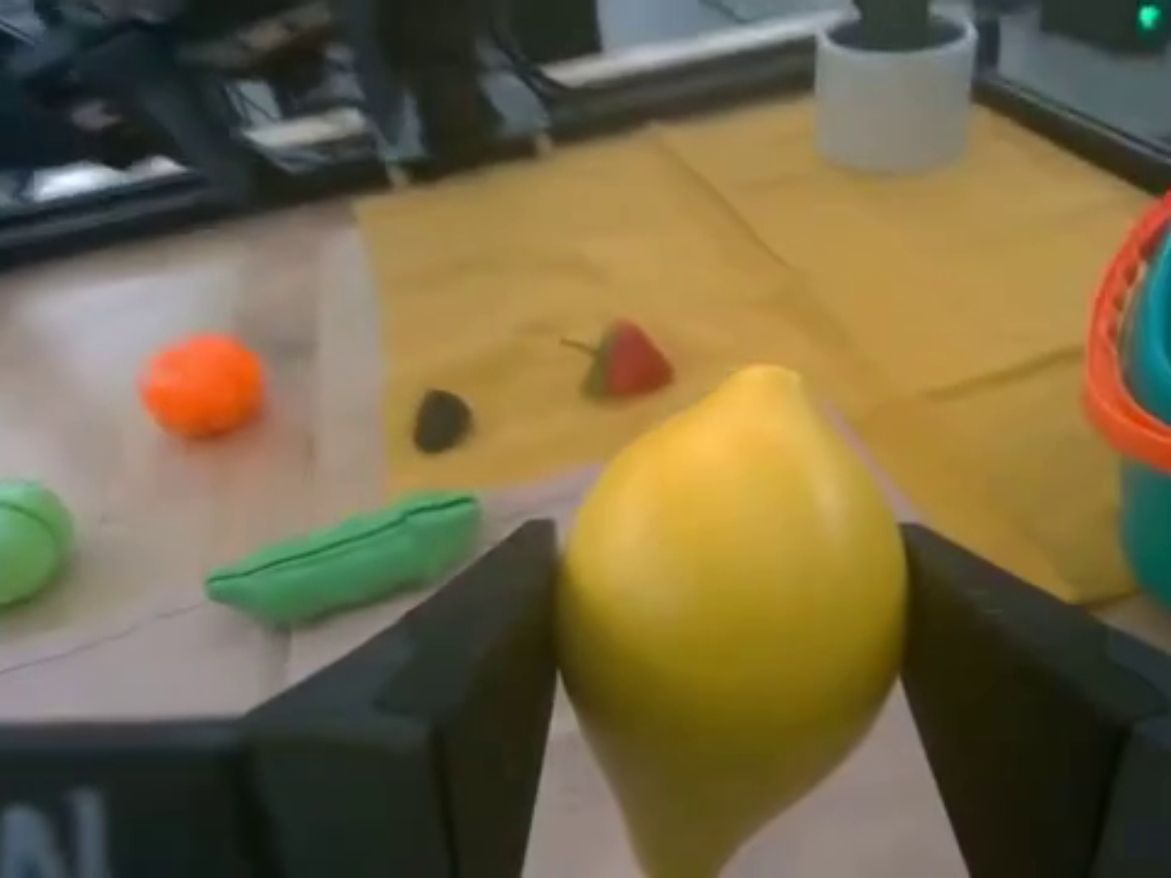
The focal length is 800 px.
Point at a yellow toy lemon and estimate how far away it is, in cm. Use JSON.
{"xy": [733, 596], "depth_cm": 8.3}
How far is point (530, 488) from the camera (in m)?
0.327
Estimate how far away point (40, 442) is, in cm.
38.8
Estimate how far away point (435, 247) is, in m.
0.497
